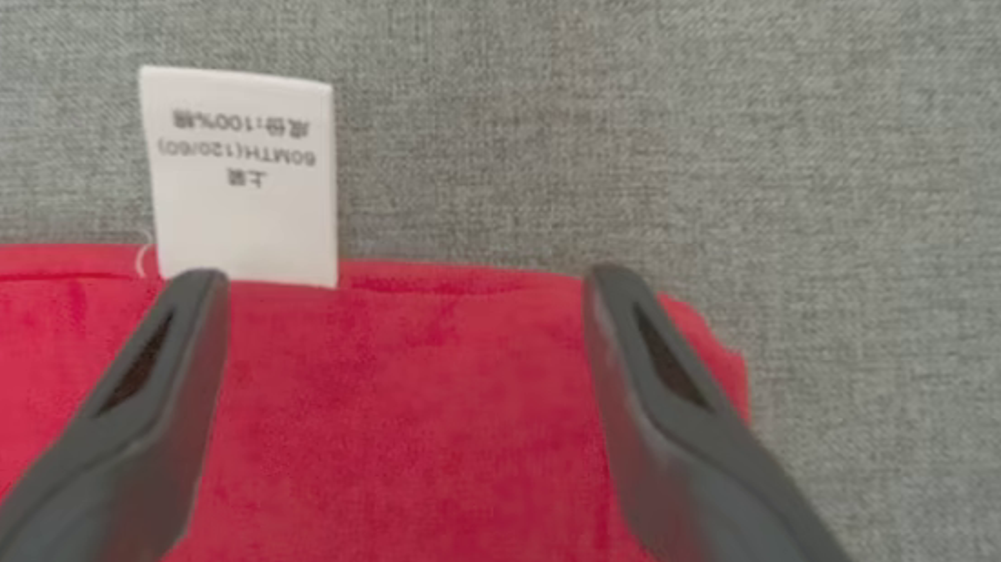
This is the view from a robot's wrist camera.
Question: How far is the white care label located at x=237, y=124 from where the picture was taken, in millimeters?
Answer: Depth: 113 mm.

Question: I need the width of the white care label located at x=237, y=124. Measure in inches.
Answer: Around 0.9 in across.

